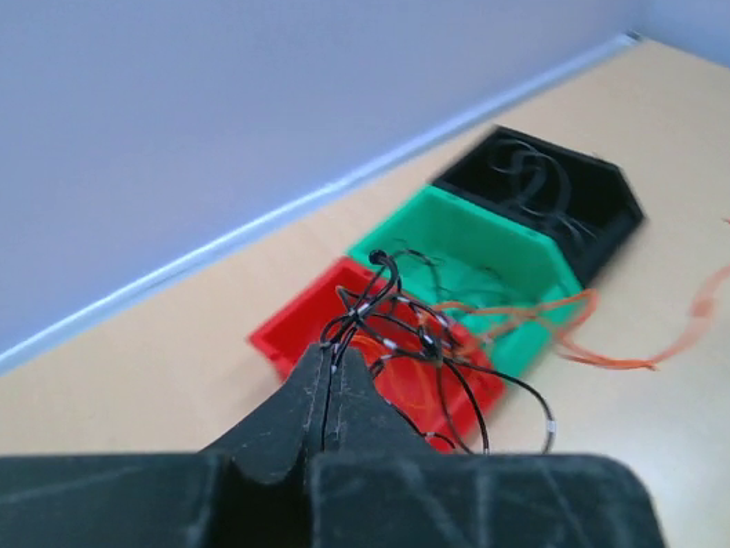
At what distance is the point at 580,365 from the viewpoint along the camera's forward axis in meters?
0.475

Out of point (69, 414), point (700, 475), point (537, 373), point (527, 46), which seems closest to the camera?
point (700, 475)

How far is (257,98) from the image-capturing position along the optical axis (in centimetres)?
58.3

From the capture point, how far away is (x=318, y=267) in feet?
1.982

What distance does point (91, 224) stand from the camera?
564mm

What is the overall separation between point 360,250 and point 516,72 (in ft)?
1.423

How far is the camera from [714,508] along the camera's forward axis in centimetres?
38.2

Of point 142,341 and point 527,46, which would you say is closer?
point 142,341

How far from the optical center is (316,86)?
61.4 cm

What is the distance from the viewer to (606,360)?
1.560 feet

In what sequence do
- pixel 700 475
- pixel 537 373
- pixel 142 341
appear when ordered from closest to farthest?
pixel 700 475
pixel 537 373
pixel 142 341

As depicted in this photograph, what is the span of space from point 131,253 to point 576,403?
489mm

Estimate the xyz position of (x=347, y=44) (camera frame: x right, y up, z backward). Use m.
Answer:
(-0.020, 0.252, -0.603)

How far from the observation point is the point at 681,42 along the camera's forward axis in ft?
2.641

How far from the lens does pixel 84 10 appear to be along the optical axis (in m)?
0.453

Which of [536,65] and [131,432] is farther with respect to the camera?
[536,65]

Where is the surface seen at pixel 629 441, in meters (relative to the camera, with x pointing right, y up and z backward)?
(0.211, -0.133, -0.424)

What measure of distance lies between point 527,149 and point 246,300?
13.39 inches

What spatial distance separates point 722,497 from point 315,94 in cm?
53.7

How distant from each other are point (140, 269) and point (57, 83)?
0.736 ft

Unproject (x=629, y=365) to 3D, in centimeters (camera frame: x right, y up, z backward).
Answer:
(23.2, -8.0, -46.9)

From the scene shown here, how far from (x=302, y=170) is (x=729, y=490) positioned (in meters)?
0.529

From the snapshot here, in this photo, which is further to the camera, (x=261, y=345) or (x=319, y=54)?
(x=319, y=54)
